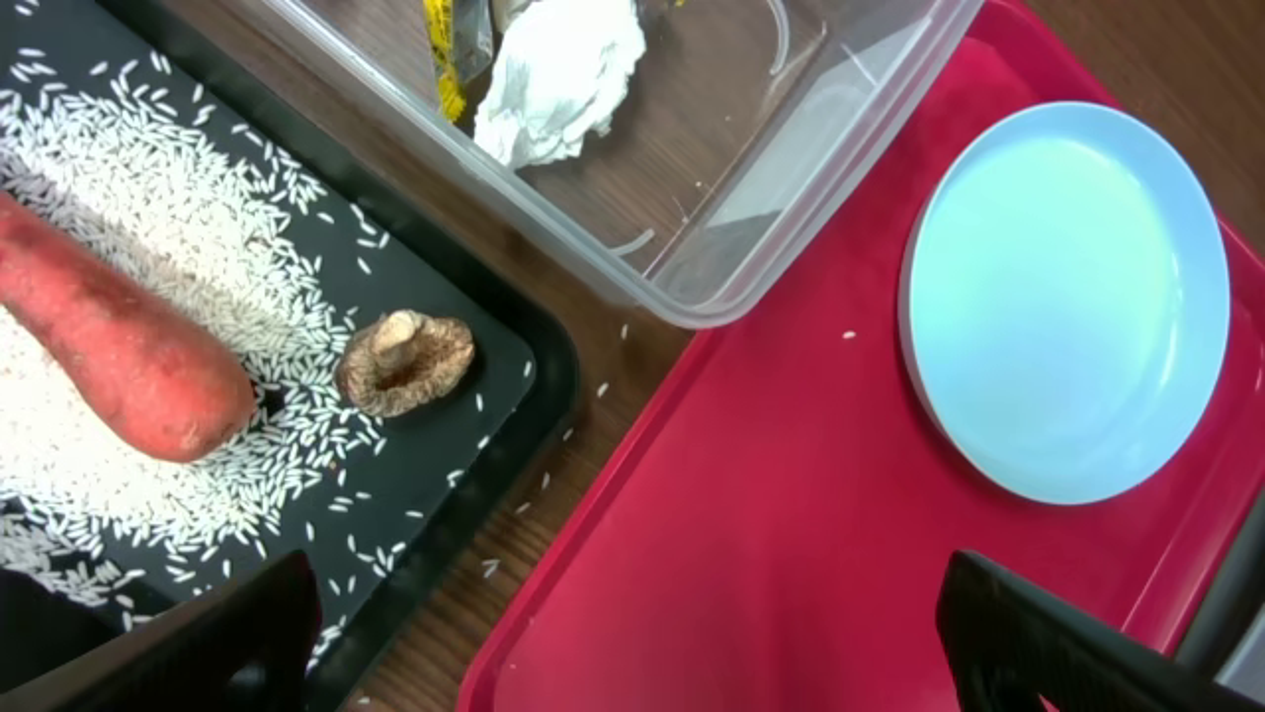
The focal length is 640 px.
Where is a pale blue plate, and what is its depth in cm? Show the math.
Position in the image: (1064, 297)
Endpoints: (1065, 103), (1065, 503)
Size in pixels = 503 − 103 = 400 px
True size ≈ 18.8 cm
Depth = focal length × true size ÷ size in pixels = 640 × 18.8 ÷ 400 = 30.1 cm
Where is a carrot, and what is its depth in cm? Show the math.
Position in the image: (161, 378)
Endpoints: (73, 381), (139, 285)
Size in pixels = √((139 − 73)² + (381 − 285)²) = 116 px
True size ≈ 3.3 cm
Depth = focal length × true size ÷ size in pixels = 640 × 3.3 ÷ 116 = 18.2 cm
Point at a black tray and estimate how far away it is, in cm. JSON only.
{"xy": [431, 275], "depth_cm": 24.2}
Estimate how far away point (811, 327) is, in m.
0.281
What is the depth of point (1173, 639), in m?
0.333
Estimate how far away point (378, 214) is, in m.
0.235
